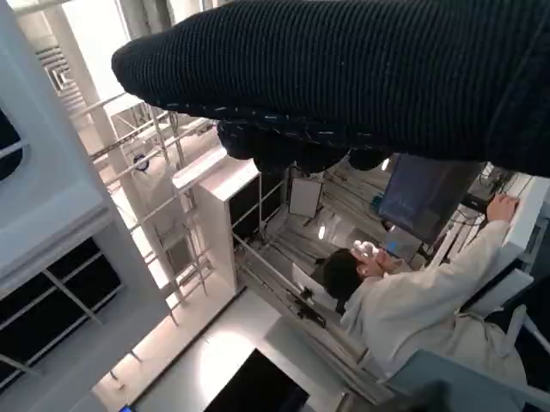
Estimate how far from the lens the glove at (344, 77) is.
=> 61 millimetres.
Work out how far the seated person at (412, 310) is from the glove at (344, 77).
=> 1073 millimetres.
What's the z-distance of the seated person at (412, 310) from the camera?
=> 1004 millimetres.
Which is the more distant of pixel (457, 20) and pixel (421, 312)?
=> Pixel (421, 312).
